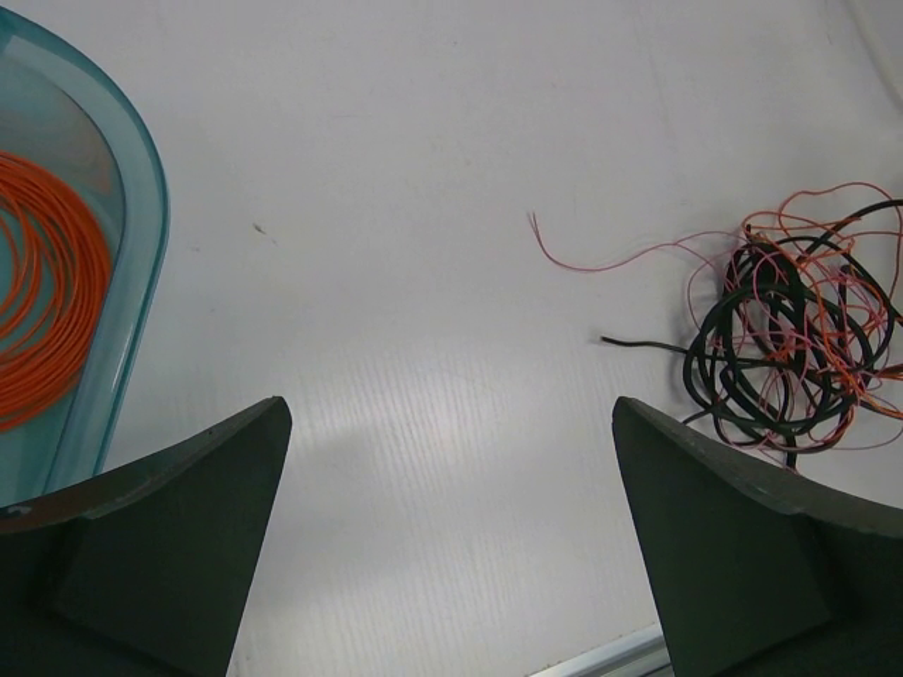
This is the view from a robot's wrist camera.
If the photo were rotated 360 degrees, which side would the neat orange coil end up on, right or left?
left

Which side of the image centre has room free of the neat orange coil, right or left?
right

